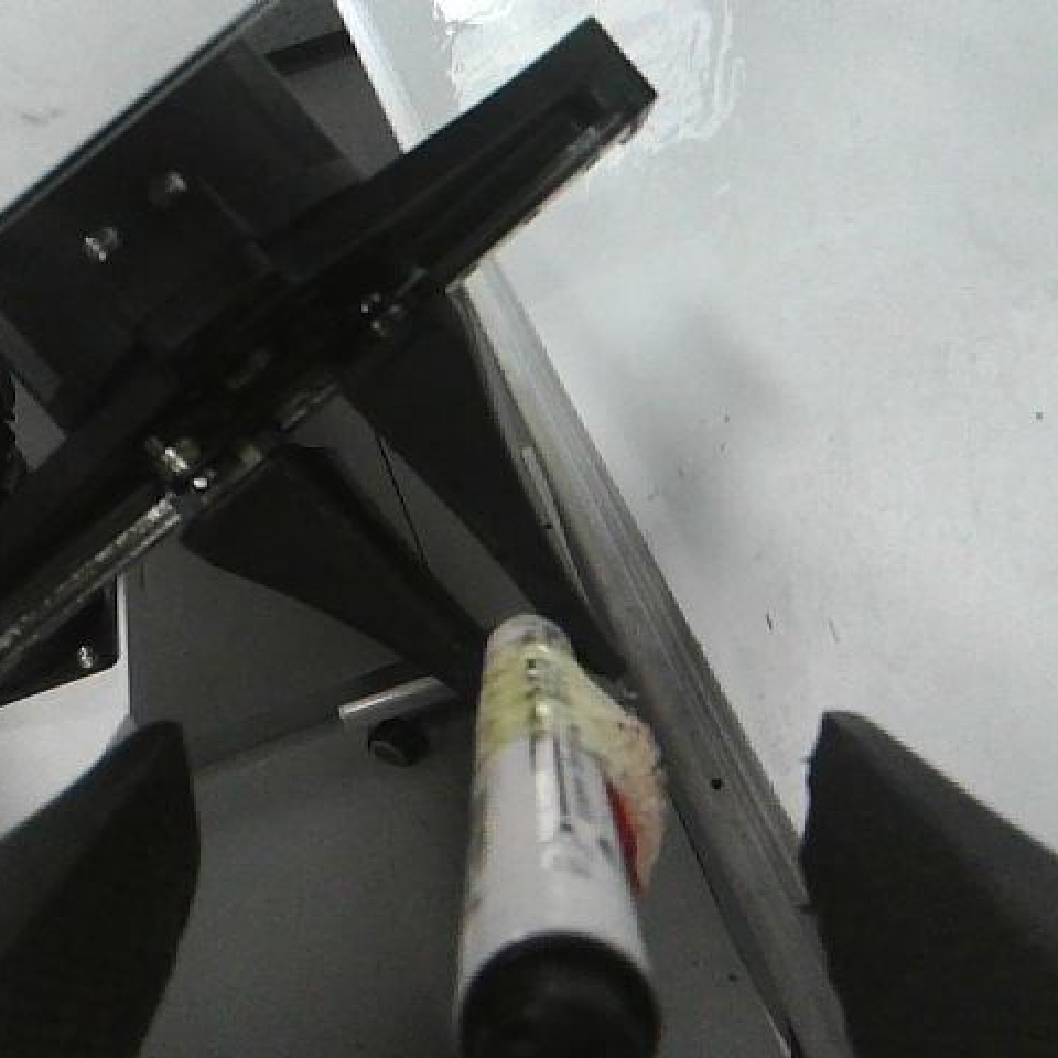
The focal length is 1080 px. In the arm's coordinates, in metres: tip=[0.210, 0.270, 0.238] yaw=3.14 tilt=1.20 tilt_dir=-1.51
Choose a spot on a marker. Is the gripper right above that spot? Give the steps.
Marker: at (556, 860)
Spot straight below the gripper: (515, 799)
Offset right in the picture ≈ 0.007 m
Offset up in the picture ≈ -0.021 m
Picture right, in the arm's axes = (cos(yaw), sin(yaw)) = (cos(3.14), sin(3.14)) = (-1.000, 0.002)
Picture up, in the arm's axes = (-sin(yaw), cos(yaw)) = (-0.002, -1.000)
Move = offset right · picture right + offset up · picture up = 0.007 · (-1.000, 0.002) + (-0.021) · (-0.002, -1.000) = (-0.007, 0.021) m
Target = tip + move = (0.210, 0.270) + (-0.007, 0.021) = (0.203, 0.291) m
Distance to move = √((-0.007)² + 0.021²) = 0.022 m
Lined up (within 0.02 m)? 0.022 ≥ 0.02, so no
